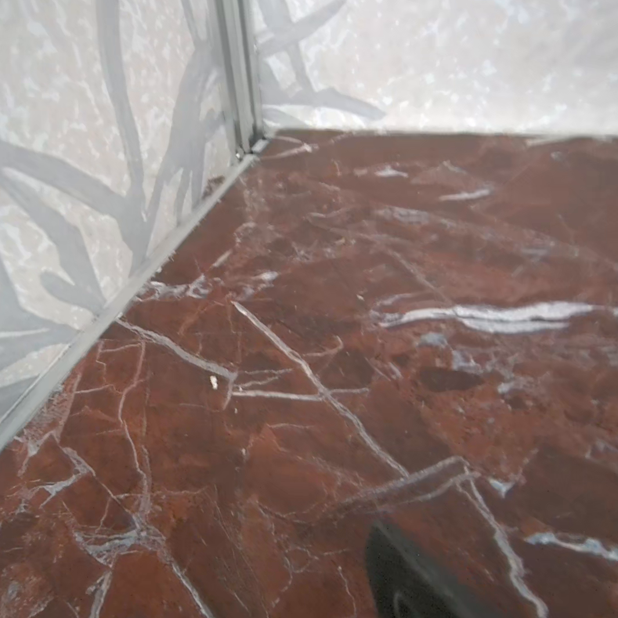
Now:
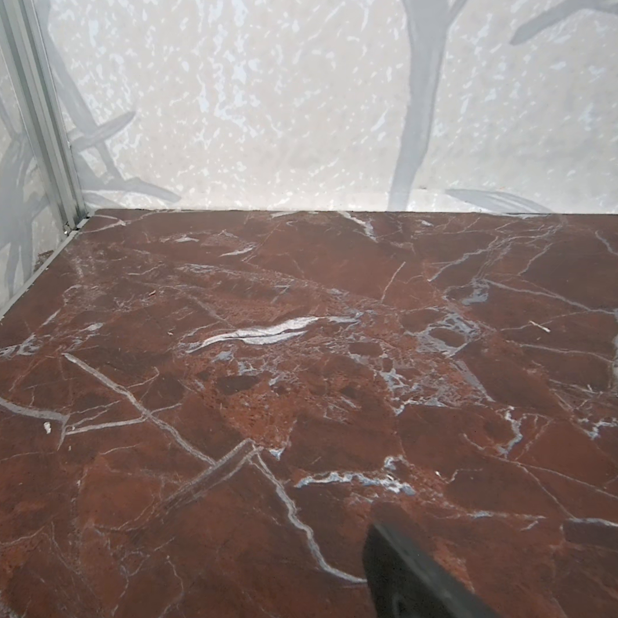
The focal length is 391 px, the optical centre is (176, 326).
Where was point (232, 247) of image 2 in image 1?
[458, 188]
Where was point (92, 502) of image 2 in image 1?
[257, 477]
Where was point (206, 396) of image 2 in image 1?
[404, 387]
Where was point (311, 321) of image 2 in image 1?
[580, 310]
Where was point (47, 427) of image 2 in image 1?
[213, 381]
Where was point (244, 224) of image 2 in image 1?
[479, 155]
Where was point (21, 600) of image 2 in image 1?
[183, 554]
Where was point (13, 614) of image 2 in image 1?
[175, 565]
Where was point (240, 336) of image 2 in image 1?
[459, 316]
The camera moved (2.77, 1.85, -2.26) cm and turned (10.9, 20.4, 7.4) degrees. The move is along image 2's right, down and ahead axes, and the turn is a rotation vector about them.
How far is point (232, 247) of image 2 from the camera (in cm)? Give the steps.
In image 1: (458, 188)
Lens distortion: small, but non-square pixels can throw off triangulation
Depth ≈ 37.2 cm
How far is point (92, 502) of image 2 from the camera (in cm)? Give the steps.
In image 1: (257, 477)
Lens distortion: small, but non-square pixels can throw off triangulation
Depth ≈ 20.3 cm
